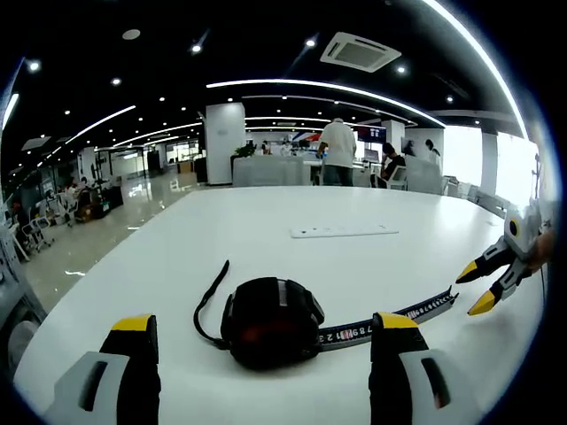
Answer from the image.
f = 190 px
Along the camera's viewing axis, the case @ (270,321) is 12 cm out.
Looking at the surface at (368,265) and the surface at (185,162), what sits nearer the lens is the surface at (368,265).
Looking through the camera, the surface at (291,140) is about 532 cm away.
The estimated distance from the surface at (368,265) to the case @ (270,321) is 25 cm.
Ranking the surface at (422,145) and the surface at (394,305) by depth, the farther comes out as the surface at (422,145).
The photo places the surface at (197,142) at a depth of 500 cm.
